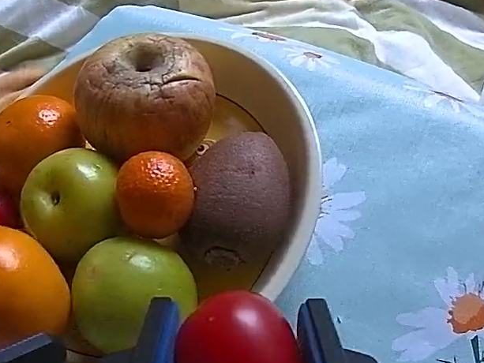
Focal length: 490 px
- Report the vector from the camera to the kiwi as three numbers in millimetres, with axes x right, y up, z backward.
= (2, -11, -198)
